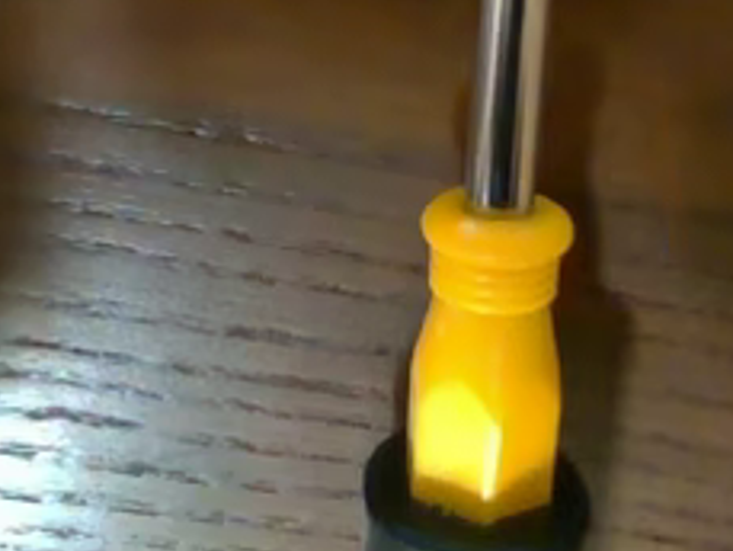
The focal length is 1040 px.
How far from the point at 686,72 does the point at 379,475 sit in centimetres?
3.9

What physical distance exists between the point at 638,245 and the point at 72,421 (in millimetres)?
51

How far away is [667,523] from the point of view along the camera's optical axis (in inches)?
3.95

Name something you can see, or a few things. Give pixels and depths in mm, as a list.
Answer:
- screwdriver (484,382): 78 mm

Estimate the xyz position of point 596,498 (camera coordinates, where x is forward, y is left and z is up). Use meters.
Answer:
(0.099, -0.021, -0.020)

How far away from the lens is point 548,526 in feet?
0.270

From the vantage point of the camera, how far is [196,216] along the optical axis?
0.276 ft

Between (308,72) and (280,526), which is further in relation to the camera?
(280,526)

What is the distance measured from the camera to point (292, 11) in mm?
77

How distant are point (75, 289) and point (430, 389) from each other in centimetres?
3.1

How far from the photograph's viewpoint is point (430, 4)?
77 millimetres

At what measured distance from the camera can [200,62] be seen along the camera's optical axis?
0.256 feet

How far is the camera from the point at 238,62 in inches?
3.08

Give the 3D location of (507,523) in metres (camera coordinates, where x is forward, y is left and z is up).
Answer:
(0.081, -0.010, -0.019)

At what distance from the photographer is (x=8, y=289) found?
0.284 feet

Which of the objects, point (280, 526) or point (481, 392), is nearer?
point (481, 392)

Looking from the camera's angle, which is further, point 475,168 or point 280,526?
point 280,526
